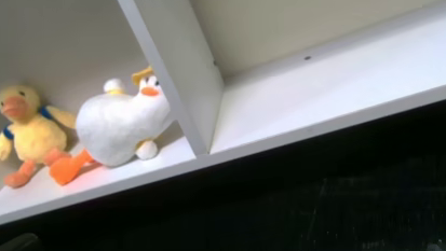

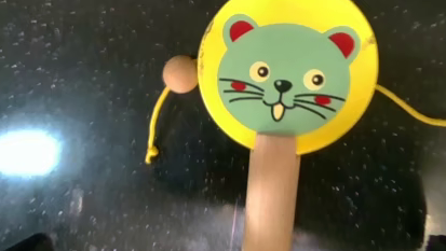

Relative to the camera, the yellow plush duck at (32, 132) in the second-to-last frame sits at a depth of 44.1 centimeters.
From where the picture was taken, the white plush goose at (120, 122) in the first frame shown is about 34.2 centimeters away.
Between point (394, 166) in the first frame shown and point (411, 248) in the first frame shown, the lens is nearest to point (411, 248) in the first frame shown.
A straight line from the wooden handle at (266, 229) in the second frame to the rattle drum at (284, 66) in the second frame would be 4.5 centimeters long.
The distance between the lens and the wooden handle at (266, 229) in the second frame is 9.8 centimeters.
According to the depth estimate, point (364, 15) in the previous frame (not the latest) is 43.9 centimeters from the camera.
